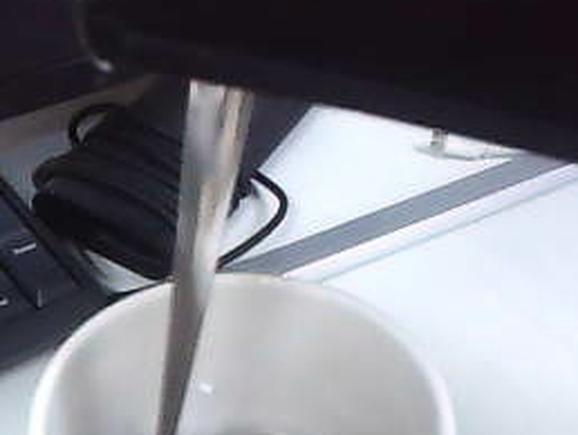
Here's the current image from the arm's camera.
Pixel 70,50 appears at a camera distance of 36.0cm.
The scene depth at pixel 411,93 is 14.4cm.
Between pixel 23,337 and pixel 99,433, the greater distance from the camera belongs to pixel 23,337.
Straight-line distance, pixel 576,294 to pixel 411,93: 29.5cm.
The distance between the camera and pixel 576,294 comes out to 41.8cm.
Looking at pixel 415,216 and pixel 299,422, what sits nearer the lens is pixel 299,422.
The Euclidean distance from pixel 23,337 to pixel 70,50 measures 10.3cm.
